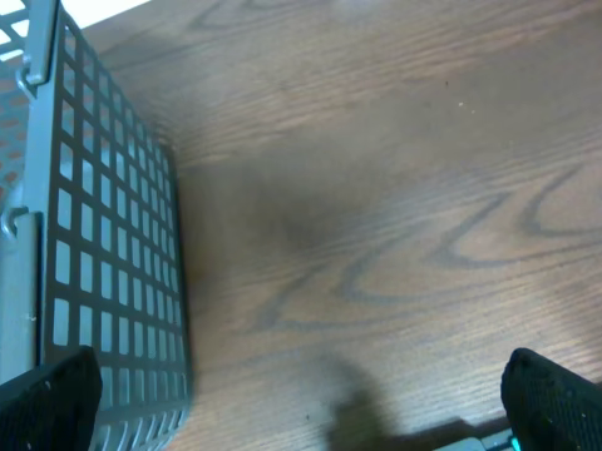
(1) Distance between end-effector fingertips and the grey basket seen at [39, 152] in cm?
Solution: 21.5 centimetres
